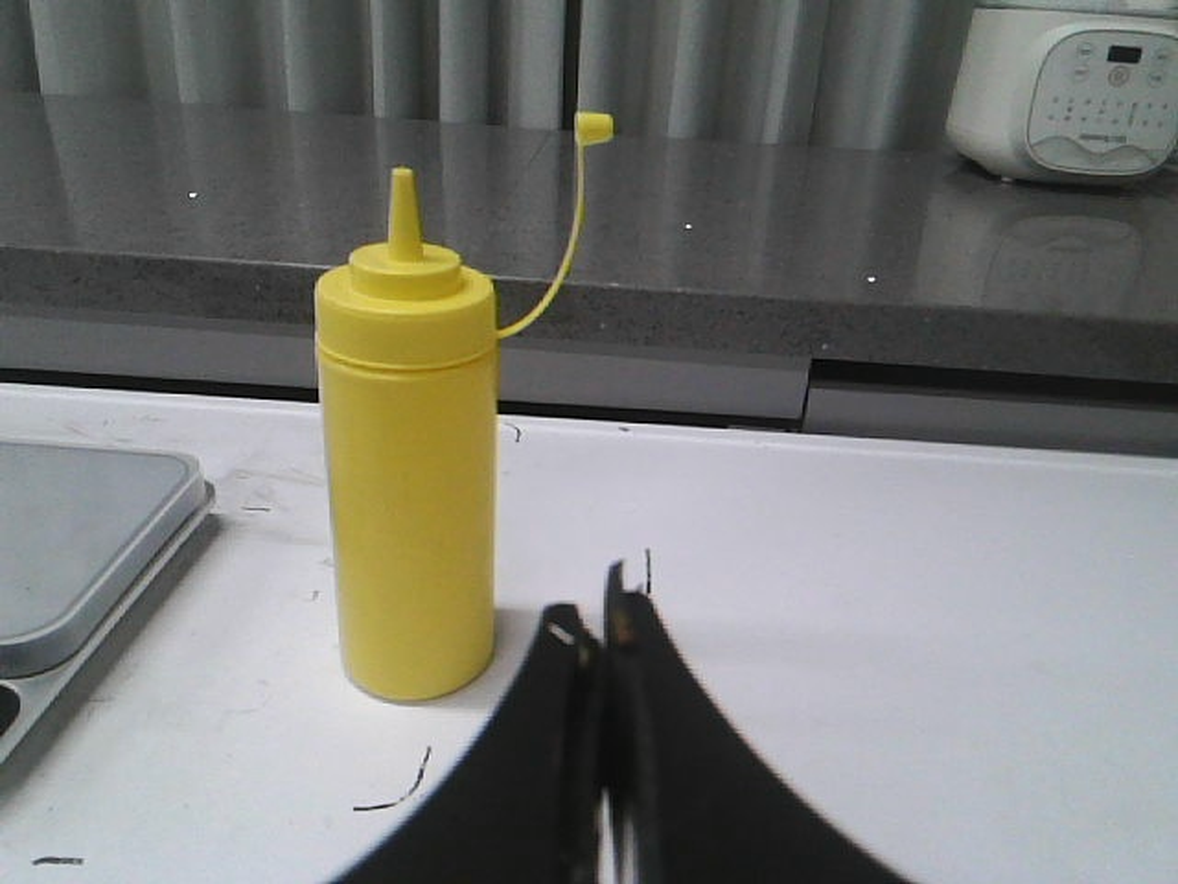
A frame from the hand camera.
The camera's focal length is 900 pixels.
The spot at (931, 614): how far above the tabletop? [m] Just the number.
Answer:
0.000
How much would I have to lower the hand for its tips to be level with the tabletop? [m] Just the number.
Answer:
0.183
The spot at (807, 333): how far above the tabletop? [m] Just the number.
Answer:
0.072
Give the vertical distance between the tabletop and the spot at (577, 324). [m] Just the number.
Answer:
0.067
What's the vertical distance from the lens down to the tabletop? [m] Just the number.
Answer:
0.262
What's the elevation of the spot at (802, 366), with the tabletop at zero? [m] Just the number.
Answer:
0.045
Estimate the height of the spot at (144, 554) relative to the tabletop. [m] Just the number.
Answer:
0.028
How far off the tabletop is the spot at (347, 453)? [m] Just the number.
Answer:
0.110
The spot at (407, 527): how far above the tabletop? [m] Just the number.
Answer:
0.083
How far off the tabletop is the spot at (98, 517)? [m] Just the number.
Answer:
0.037
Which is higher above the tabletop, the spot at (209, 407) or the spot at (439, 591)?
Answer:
spot at (439, 591)
